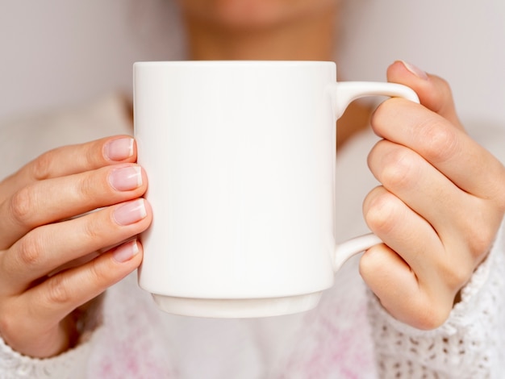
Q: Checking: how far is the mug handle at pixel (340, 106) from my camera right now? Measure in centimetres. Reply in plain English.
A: Around 45.8 cm.
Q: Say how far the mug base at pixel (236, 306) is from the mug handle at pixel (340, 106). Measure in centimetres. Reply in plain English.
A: Close to 9.3 cm.
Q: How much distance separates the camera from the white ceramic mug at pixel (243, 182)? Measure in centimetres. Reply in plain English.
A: The camera is 42.9 cm from the white ceramic mug at pixel (243, 182).
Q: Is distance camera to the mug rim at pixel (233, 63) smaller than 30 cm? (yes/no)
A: no
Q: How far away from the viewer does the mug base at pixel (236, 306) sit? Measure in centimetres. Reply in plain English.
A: Its depth is about 44.6 cm.
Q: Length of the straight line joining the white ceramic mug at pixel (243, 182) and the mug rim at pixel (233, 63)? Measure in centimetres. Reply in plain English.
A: About 4.6 cm.
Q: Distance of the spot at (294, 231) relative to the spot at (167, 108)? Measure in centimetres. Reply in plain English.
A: 7.0 cm or so.
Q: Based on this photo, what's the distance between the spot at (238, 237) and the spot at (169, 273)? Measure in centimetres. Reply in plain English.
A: It comes to 3.3 cm.
